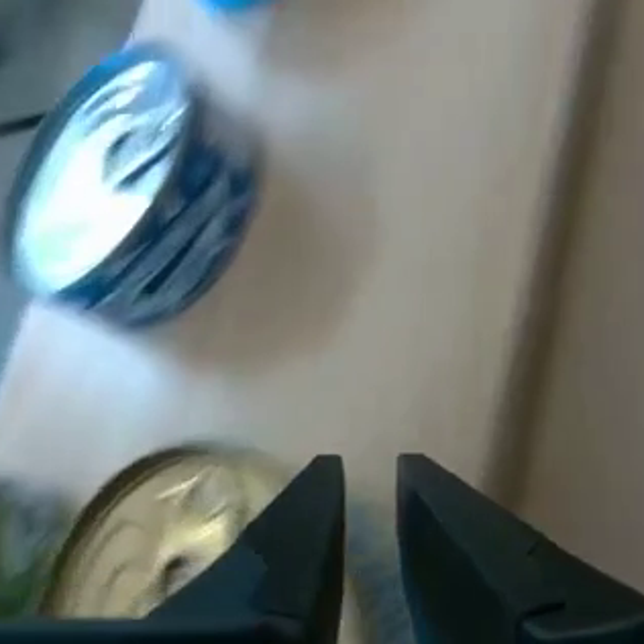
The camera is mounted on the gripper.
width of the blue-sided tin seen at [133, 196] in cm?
7.5 cm
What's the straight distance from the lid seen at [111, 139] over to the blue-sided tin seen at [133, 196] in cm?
2.8 cm
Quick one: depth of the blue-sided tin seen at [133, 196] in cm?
18.1 cm
